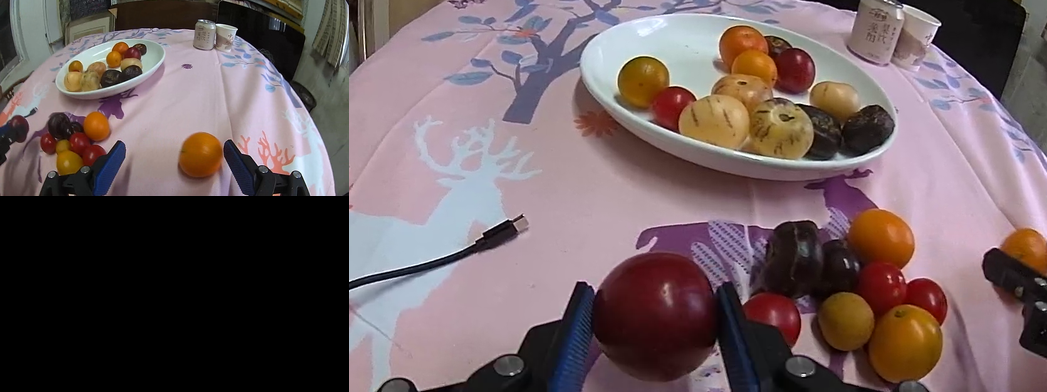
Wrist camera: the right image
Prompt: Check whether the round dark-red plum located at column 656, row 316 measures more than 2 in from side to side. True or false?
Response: False.

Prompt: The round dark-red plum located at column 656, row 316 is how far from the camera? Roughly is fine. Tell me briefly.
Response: Maybe 4 in.

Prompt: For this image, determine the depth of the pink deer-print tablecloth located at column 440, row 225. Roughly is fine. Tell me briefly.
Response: Roughly 8 in from the viewpoint.

